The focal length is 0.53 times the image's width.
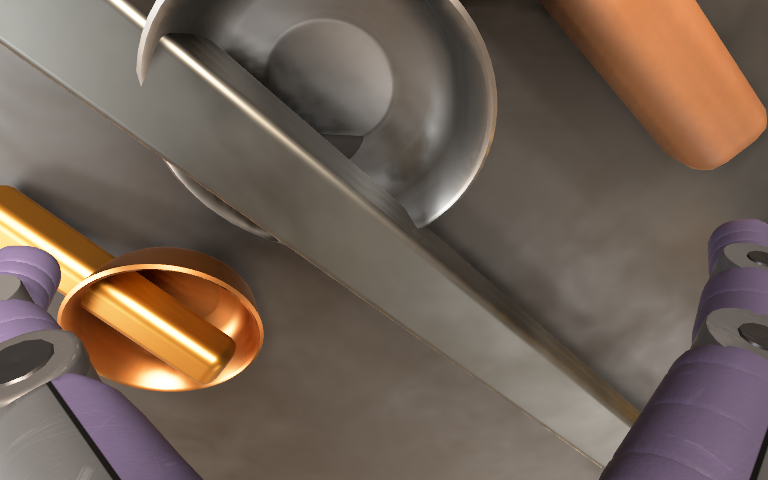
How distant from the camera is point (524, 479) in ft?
1.032

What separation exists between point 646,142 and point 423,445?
0.230 meters

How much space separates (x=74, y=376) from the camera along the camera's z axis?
72 mm

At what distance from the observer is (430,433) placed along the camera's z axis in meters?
0.280

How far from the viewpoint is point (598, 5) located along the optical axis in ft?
0.408

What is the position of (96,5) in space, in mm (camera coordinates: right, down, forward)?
(-75, -61, 108)

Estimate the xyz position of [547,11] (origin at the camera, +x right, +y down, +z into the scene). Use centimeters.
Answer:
(5.9, -8.3, 15.1)

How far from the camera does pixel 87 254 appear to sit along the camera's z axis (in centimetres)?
17.1

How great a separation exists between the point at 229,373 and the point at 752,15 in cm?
26.2

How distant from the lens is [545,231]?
20.0 cm

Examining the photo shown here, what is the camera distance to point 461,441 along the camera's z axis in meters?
0.286

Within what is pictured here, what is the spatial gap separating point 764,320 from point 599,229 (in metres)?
0.125

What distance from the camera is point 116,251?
7.69 inches

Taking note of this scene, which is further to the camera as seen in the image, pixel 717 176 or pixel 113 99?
pixel 717 176

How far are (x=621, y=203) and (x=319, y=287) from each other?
0.151m

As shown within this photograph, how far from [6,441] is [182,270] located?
10.1 centimetres

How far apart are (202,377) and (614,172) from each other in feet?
0.660

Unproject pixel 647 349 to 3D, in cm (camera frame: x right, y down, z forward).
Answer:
(15.6, 6.5, 24.6)

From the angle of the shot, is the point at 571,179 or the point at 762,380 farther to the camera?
the point at 571,179

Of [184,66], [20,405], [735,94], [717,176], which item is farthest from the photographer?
[717,176]

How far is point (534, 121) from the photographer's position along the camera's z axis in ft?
0.563

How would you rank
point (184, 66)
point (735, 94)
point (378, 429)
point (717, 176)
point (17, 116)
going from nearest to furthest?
point (184, 66), point (735, 94), point (17, 116), point (717, 176), point (378, 429)

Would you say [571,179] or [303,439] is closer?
[571,179]
